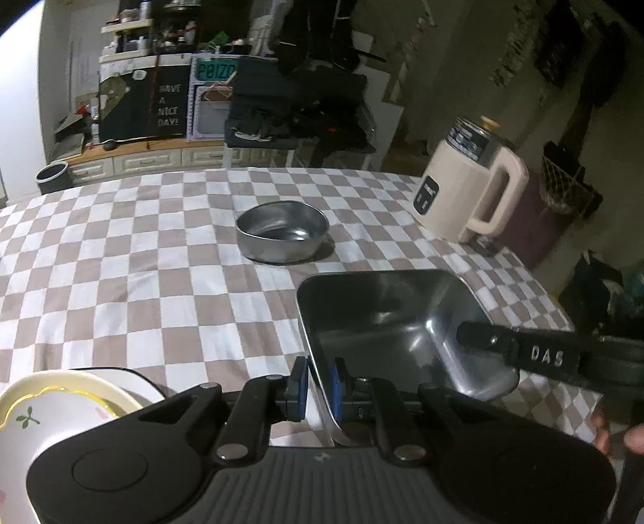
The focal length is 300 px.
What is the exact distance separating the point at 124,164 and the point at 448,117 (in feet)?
8.722

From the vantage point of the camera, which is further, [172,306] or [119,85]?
[119,85]

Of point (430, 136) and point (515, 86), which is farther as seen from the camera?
point (430, 136)

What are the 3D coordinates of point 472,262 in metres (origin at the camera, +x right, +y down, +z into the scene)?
(0.264, -0.055, 0.476)

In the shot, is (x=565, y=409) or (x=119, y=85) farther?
(x=119, y=85)

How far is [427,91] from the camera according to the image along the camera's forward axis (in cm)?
207.1

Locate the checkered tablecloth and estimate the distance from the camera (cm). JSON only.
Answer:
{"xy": [120, 262], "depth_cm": 30.2}

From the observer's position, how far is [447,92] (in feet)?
6.973

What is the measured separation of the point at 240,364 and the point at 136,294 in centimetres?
14.2

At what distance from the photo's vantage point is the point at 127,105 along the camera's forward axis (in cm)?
127.8

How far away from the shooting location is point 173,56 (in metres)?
1.170

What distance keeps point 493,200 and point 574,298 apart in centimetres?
157.9

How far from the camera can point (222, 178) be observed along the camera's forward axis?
18.18 inches

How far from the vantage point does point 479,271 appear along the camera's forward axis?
1.521ft

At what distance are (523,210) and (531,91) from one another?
3.302 feet

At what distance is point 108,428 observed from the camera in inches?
2.28

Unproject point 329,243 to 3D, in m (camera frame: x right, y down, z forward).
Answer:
(0.012, -0.069, 0.410)

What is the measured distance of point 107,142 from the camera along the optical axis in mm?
1363
